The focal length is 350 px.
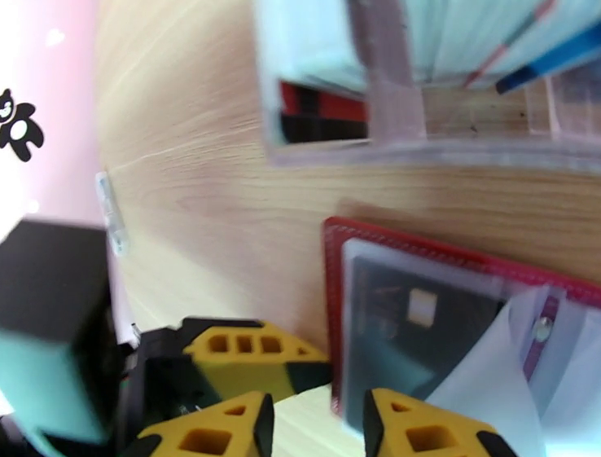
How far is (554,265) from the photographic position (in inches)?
2.76

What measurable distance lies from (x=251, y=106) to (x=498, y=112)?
0.347ft

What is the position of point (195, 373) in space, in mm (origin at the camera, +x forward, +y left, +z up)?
(133, 46, -62)

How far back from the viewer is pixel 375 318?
11.3cm

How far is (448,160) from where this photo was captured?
8.8 cm

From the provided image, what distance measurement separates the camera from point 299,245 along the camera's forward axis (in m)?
0.145

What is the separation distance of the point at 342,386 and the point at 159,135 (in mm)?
213

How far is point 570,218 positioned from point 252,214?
0.445 feet

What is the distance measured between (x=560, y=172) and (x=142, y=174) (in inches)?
12.30

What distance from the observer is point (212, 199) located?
193 millimetres

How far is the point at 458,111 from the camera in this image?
0.081 metres

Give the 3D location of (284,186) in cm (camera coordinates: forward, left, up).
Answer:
(14.3, 0.7, 1.8)

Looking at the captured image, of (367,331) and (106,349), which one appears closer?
(106,349)

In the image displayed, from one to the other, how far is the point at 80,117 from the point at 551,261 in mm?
627

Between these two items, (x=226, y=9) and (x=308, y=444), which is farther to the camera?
(x=308, y=444)

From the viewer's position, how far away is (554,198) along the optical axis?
6.7 centimetres

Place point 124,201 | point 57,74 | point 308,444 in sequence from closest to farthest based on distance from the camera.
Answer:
1. point 308,444
2. point 124,201
3. point 57,74

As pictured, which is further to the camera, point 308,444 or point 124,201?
point 124,201

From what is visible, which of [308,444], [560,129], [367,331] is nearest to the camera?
[560,129]

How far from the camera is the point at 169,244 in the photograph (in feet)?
0.891

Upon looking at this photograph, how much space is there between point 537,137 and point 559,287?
38 millimetres

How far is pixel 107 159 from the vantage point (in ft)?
1.368

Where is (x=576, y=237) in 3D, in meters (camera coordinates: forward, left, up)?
(0.064, -0.069, -0.002)
